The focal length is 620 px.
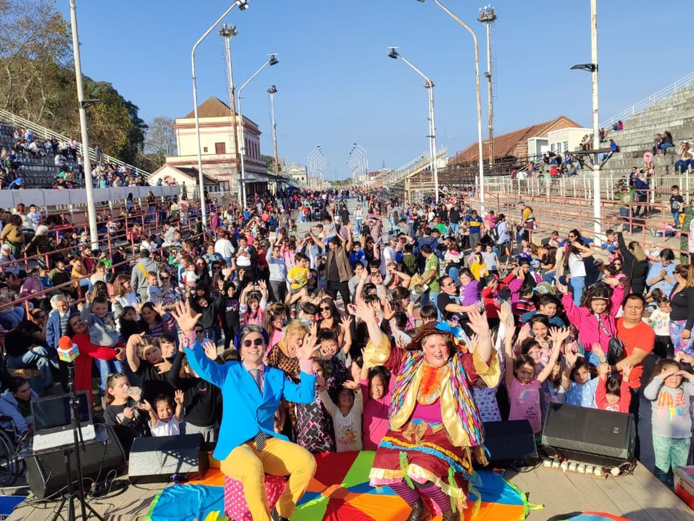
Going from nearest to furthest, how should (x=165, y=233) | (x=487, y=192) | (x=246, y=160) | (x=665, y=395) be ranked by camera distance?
(x=665, y=395) → (x=165, y=233) → (x=487, y=192) → (x=246, y=160)

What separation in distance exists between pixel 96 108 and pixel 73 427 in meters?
48.4

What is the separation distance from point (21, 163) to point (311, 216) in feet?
53.2

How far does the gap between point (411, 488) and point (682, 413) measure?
2449 mm

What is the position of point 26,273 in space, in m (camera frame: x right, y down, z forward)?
(-5.94, 0.25, 11.54)

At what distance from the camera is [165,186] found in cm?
3437

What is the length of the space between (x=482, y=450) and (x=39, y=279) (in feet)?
29.0

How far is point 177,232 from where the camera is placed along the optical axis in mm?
17435

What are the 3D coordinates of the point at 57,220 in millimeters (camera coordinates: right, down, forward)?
(-8303, -1142, 17887)

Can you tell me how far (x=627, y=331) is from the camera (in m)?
6.10

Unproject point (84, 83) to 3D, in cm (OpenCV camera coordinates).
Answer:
(-2274, -1533, 5405)

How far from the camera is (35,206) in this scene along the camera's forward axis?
15.9 metres

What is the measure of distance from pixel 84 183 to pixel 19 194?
429 inches

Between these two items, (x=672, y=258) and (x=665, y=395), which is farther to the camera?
(x=672, y=258)

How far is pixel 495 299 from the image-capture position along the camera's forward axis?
9.00 metres

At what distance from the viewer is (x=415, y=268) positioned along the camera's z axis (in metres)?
13.5

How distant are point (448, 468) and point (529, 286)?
19.7 ft

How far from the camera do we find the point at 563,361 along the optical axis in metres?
5.86

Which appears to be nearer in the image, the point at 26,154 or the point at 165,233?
the point at 165,233

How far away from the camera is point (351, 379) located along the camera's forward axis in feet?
19.3

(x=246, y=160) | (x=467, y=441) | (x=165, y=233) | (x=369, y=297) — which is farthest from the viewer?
(x=246, y=160)

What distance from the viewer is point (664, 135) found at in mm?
23068

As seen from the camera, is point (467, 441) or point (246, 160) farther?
point (246, 160)
